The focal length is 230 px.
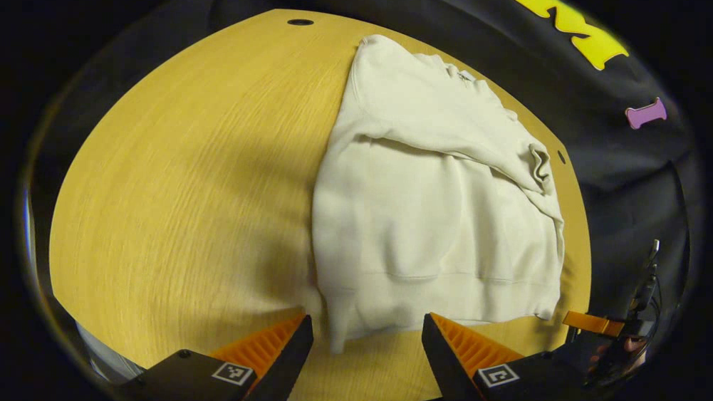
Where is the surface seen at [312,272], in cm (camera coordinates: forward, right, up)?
(16.0, -3.4, -6.0)

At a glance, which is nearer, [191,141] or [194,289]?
[194,289]

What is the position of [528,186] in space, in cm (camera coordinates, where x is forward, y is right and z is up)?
(27.9, 26.1, 3.4)

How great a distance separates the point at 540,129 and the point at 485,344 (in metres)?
0.769

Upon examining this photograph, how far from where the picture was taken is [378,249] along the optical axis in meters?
0.175

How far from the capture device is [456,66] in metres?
0.456

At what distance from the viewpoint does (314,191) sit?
178 millimetres

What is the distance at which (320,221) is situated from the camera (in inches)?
6.62

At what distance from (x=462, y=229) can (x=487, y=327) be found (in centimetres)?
13.3

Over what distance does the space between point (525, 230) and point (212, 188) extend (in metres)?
0.365

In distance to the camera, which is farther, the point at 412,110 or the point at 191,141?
the point at 412,110

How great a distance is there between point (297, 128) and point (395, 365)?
0.260m

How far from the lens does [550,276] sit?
0.229 metres

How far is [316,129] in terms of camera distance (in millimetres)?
209

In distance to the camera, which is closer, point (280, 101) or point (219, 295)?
point (219, 295)

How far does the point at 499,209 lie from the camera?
0.220 m

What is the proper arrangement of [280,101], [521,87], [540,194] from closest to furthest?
[280,101]
[540,194]
[521,87]

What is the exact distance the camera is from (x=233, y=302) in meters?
0.133

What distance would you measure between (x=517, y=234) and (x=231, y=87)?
1.328ft

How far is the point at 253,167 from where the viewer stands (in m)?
0.177

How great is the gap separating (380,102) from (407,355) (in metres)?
0.302

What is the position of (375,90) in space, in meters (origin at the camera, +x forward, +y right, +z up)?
(0.256, 0.021, 0.158)

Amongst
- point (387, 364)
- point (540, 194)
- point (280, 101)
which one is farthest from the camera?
point (540, 194)
